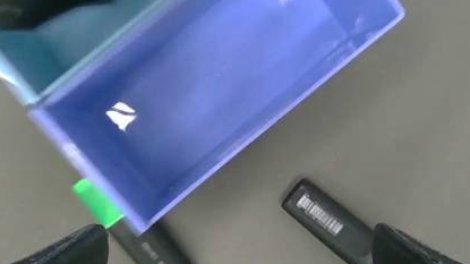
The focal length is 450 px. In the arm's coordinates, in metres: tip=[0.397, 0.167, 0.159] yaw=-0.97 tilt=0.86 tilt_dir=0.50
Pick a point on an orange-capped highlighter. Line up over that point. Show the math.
Orange-capped highlighter: at (324, 218)
Where the gripper would land: (217, 199)
Error right in the image ≈ 0.067 m
Error up in the image ≈ -0.011 m
Image right, in the arm's axes = (cos(yaw), sin(yaw)) = (cos(-0.97), sin(-0.97)) = (0.565, -0.825)
Image up, in the arm's axes = (-sin(yaw), cos(yaw)) = (0.825, 0.565)
Move = error right × image right + error up × image up = 0.067 × (0.565, -0.825) + (-0.011) × (0.825, 0.565) = (0.029, -0.061) m
Target = tip + move = (0.397, 0.167) + (0.029, -0.061) = (0.426, 0.106) m
Length of the move = √(0.029² + (-0.061)²) = 0.068 m
Lined up before the move (within 0.02 m)? 0.068 ≥ 0.02, so no
